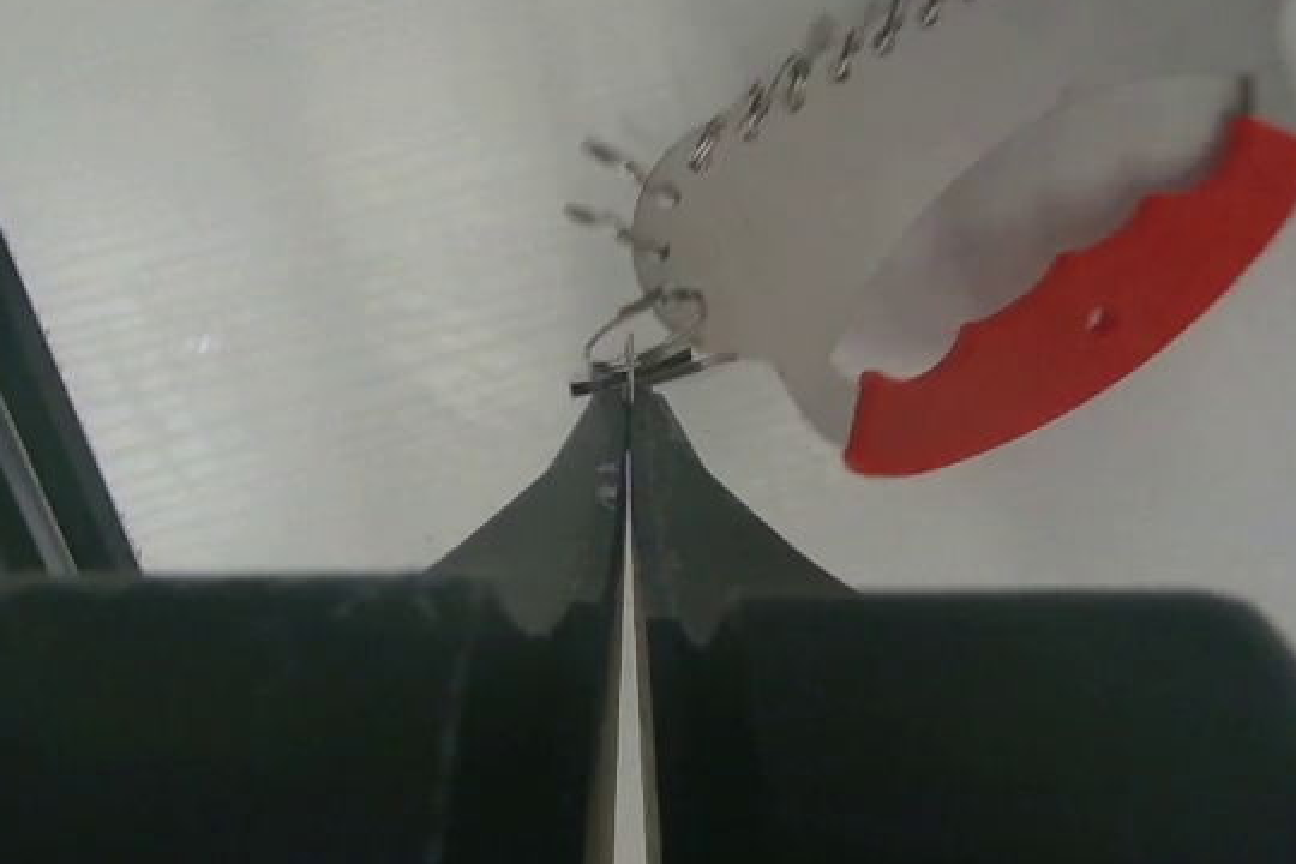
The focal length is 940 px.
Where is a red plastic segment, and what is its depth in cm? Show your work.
Pixel: (1117, 301)
Edge pixels: (1054, 264), (1129, 372)
Apparent size = √((1129 - 1054)² + (372 - 264)²) = 131 px
Real size ≈ 2.8 cm
Distance = focal length · real size / apparent size = 940 · 2.8 / 131 = 20.1 cm
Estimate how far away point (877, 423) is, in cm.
20.2
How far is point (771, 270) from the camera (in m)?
0.19
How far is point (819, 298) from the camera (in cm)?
19.2
